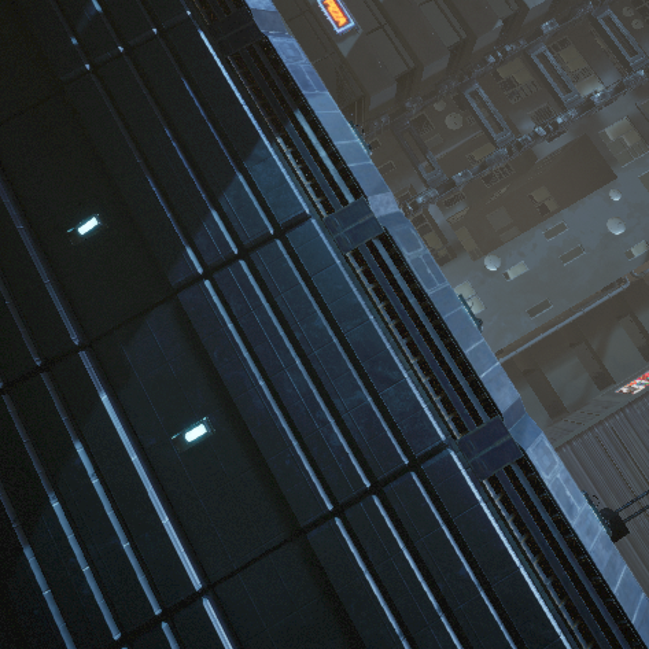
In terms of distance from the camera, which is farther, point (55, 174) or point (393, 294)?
point (55, 174)

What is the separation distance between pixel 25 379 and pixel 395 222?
9.47 metres

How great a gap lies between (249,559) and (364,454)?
3312 mm

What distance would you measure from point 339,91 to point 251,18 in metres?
10.7

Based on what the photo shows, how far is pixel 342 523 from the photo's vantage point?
939 centimetres

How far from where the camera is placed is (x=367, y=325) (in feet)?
32.0

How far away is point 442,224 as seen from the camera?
22697 mm

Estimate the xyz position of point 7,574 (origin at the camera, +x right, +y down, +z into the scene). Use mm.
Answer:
(-6621, 5237, 9712)

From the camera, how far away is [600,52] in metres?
23.1

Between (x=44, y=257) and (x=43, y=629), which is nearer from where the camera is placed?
(x=43, y=629)

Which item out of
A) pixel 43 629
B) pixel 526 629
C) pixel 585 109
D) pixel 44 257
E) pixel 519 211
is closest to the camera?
pixel 526 629

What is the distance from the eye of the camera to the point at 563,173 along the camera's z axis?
26.0m

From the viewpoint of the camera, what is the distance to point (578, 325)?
23.1m

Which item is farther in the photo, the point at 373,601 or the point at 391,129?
the point at 391,129

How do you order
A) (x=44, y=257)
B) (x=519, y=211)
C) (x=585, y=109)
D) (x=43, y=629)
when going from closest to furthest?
(x=43, y=629)
(x=44, y=257)
(x=585, y=109)
(x=519, y=211)

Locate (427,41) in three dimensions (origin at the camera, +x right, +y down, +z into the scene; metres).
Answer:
(5.02, -13.67, 20.70)

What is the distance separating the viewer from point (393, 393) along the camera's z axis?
954 cm

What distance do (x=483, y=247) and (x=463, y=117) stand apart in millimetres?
7797

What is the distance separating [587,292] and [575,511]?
1553 centimetres

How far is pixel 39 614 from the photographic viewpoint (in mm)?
9571

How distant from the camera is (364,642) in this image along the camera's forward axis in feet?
29.6

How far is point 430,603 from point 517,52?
24.6 metres

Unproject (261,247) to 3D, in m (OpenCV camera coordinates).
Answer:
(-1.42, -1.77, 10.15)
